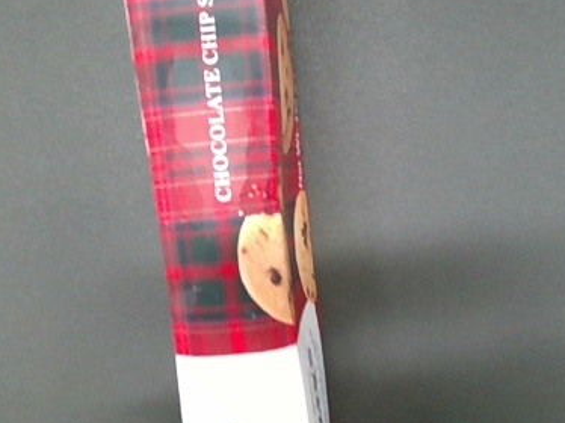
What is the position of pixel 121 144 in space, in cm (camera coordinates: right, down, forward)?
(-7.0, -2.9, 25.7)

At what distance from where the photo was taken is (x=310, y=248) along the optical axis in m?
0.246

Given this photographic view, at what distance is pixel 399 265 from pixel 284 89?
3.75 inches

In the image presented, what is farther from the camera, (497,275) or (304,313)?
(497,275)

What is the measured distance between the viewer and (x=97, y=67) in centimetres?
25.6

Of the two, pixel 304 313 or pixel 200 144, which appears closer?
pixel 200 144

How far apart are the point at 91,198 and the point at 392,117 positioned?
13.5 centimetres

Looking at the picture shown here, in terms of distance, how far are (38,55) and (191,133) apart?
12.8 centimetres

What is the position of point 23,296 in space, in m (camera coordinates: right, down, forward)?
(-0.117, 0.039, 0.264)

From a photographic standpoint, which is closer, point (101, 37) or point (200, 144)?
point (200, 144)

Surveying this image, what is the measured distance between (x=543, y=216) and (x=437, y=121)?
0.198 ft

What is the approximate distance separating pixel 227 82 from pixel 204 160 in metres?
0.023

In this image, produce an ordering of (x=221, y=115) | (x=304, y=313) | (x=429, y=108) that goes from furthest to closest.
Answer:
(x=429, y=108)
(x=304, y=313)
(x=221, y=115)

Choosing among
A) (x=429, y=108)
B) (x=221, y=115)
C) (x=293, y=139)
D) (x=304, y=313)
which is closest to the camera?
(x=221, y=115)

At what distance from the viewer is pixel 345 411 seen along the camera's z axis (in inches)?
10.10

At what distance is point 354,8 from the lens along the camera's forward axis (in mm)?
248

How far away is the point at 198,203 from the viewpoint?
0.168 metres

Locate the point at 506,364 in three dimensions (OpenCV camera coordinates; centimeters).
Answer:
(9.8, 6.7, 25.0)

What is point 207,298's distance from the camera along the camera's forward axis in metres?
0.169

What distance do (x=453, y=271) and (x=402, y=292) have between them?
24 millimetres

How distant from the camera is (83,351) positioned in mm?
263

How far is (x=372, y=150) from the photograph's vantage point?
250mm

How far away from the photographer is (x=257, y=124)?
0.167 m
